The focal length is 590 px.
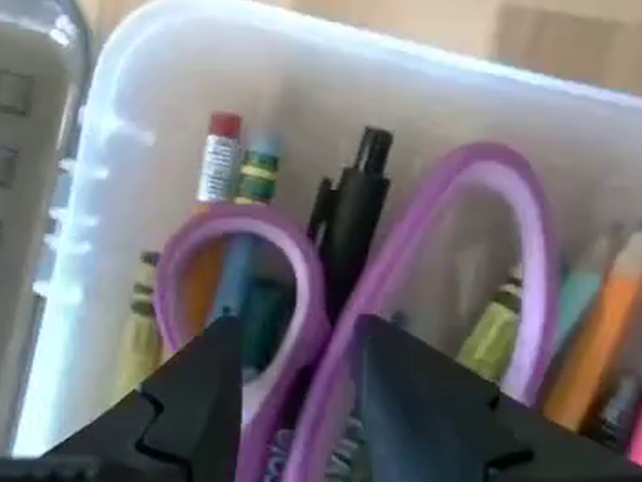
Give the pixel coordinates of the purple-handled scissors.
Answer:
(398,278)

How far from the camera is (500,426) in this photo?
69 millimetres

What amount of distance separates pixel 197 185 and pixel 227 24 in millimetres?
37

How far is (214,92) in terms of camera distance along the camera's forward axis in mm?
133

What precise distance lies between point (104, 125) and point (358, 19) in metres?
0.062

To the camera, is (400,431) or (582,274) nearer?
(400,431)

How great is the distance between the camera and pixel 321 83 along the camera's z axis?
0.133 m

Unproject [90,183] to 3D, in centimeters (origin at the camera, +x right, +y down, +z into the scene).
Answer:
(-5.4, -1.4, 13.3)

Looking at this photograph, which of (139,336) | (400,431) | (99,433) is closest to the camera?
(99,433)

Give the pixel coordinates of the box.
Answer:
[216, 31]

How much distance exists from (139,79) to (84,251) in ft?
0.138

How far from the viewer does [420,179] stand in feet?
0.440

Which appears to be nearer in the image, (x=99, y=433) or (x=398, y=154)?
(x=99, y=433)

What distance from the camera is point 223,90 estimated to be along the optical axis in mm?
133

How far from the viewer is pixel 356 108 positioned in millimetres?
133

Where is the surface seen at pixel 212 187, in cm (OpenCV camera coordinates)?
(-2.3, -1.1, 12.4)

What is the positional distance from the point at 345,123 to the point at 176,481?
0.096 meters

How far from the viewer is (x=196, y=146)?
13.4cm

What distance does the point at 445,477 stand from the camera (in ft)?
0.237

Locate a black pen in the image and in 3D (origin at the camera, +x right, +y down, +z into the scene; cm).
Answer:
[352, 187], at (0.6, -1.1, 12.3)
